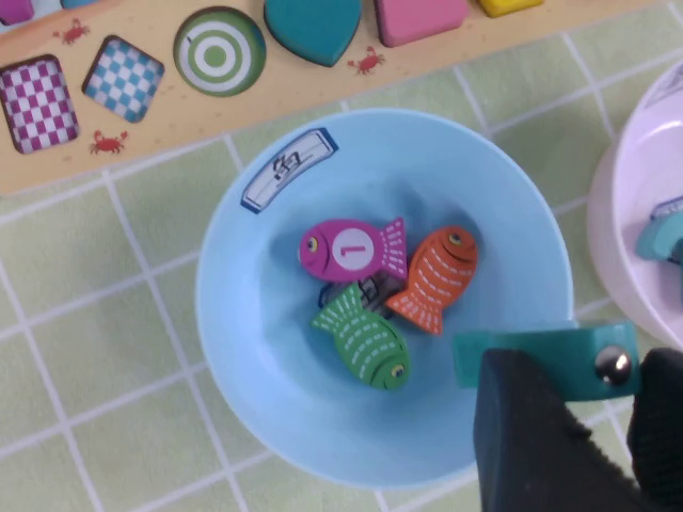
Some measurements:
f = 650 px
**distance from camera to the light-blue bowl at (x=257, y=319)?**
approximately 246 millimetres

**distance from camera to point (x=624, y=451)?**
approximately 251 millimetres

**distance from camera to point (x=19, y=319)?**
approximately 247 millimetres

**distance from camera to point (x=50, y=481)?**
approximately 240 millimetres

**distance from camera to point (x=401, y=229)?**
approximately 243 millimetres

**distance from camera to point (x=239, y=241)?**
approximately 230 millimetres

